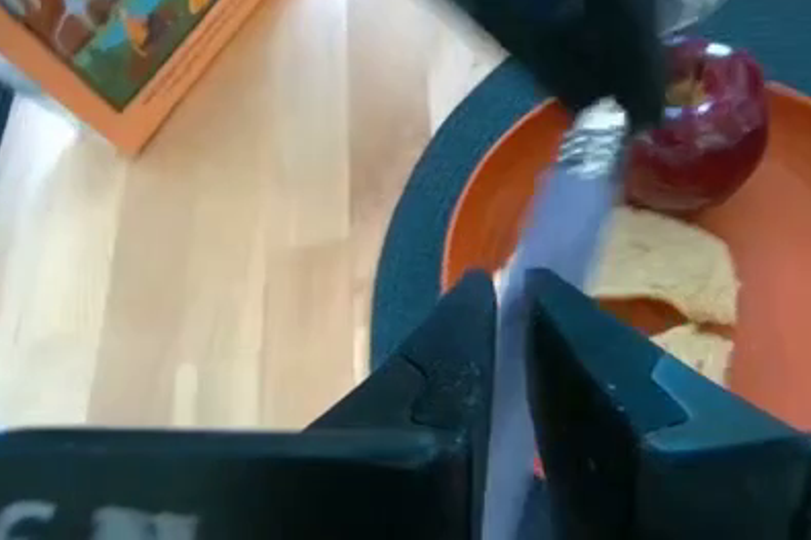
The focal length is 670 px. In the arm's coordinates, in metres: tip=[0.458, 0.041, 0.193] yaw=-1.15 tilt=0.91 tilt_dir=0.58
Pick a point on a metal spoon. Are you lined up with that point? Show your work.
Metal spoon: pixel (555, 237)
Going straight down, the gripper lands at: (569, 466)
Error right in the image ~ 0.009 m, ignoring height (the point only appears left of the landing spot because of the viewpoint)
Error up in the image ~ 0.011 m
Image right, in the arm's axes = (cos(yaw), sin(yaw)) = (cos(-1.15), sin(-1.15)) = (0.408, -0.913)
Image up, in the arm's axes = (-sin(yaw), cos(yaw)) = (0.913, 0.408)
Move = error right * image right + error up * image up = 0.009 * (0.408, -0.913) + 0.011 * (0.913, 0.408) = (0.014, -0.004) m
New position = tip + move = (0.458, 0.041) + (0.014, -0.004) = (0.472, 0.037) m
Length of the move = sqrt(0.014**2 + (-0.004)**2) = 0.015 m
Lined up (within 0.02 m)? 0.015 < 0.02, so yes
